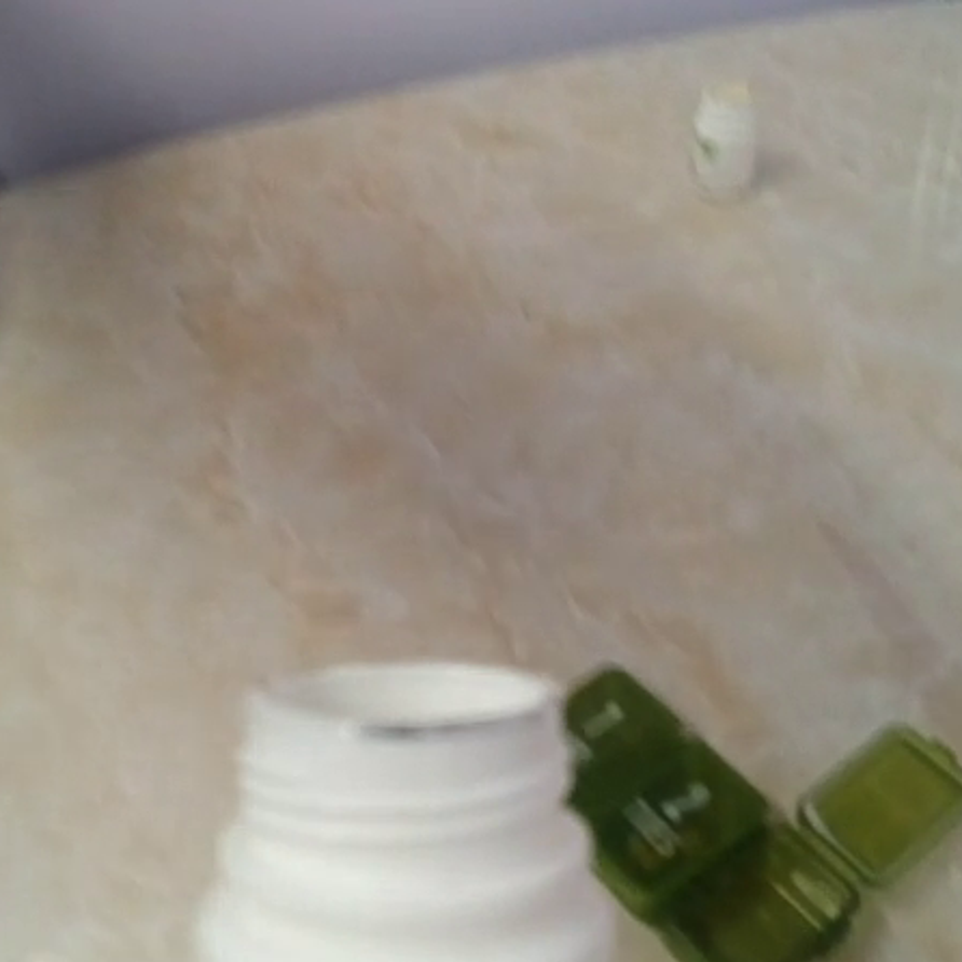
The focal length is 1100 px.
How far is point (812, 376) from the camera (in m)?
0.39
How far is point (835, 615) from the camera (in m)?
0.31
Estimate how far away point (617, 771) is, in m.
0.25
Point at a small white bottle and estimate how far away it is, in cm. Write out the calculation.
Location: (723, 128)
Edges: (724, 87), (724, 199)
Size in pixels = 199 - 87 = 112 px
Actual size ≈ 5.2 cm
Depth = focal length * actual size / size in pixels = 1100 * 5.2 / 112 = 51.1 cm
